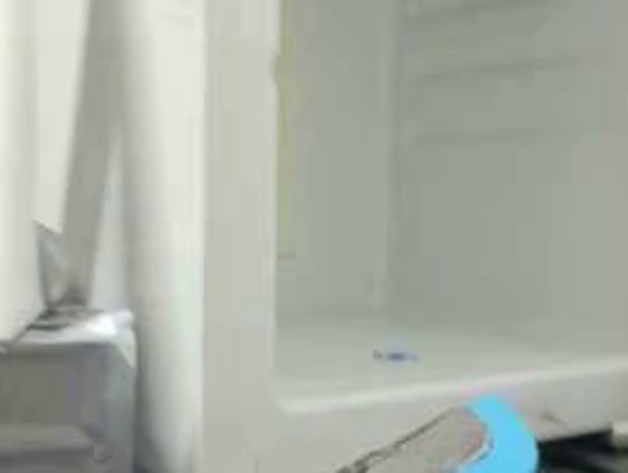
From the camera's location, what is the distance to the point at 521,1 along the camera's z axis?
25.49 inches

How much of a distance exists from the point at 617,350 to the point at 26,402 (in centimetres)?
35.1

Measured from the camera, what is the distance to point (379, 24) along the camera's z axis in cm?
74.8

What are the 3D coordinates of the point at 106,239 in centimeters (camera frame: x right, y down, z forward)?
(-9.4, 0.2, 45.9)

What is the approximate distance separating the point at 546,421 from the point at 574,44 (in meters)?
0.24

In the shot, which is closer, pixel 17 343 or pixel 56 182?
pixel 17 343

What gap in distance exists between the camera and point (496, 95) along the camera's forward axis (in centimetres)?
67.2

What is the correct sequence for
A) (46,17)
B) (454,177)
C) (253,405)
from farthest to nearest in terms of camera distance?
(454,177), (46,17), (253,405)

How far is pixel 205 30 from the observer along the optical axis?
38.7 cm

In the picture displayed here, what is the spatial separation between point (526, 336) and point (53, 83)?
0.33 metres

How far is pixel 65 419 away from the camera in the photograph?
1.223ft

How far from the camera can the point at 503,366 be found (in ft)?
1.71

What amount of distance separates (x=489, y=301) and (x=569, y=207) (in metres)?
0.10

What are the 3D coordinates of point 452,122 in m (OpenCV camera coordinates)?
(0.098, -0.080, 0.707)

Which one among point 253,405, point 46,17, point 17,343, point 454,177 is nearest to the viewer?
point 17,343

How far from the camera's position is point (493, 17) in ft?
2.20

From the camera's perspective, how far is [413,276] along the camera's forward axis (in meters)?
0.74

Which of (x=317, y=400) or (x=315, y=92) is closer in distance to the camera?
(x=317, y=400)

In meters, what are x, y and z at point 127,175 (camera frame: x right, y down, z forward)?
(-0.081, -0.026, 0.442)

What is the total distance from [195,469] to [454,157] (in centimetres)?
37.4

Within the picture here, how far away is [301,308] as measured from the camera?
0.73 metres

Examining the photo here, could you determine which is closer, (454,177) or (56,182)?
(56,182)

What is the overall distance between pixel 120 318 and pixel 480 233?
0.36 m
